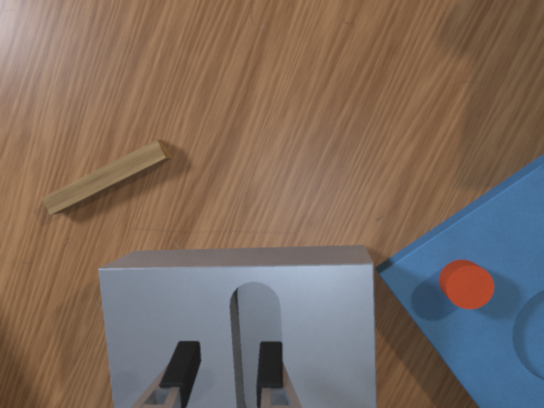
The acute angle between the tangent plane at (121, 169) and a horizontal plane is 0 deg.
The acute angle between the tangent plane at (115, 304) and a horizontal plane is 0 deg.
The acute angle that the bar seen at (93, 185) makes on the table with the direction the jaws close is 24 deg.
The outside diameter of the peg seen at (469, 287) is 2 cm.
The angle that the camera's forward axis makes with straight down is 10 deg.
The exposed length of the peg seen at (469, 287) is 1 cm.
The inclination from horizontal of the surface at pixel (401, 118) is 0 deg.
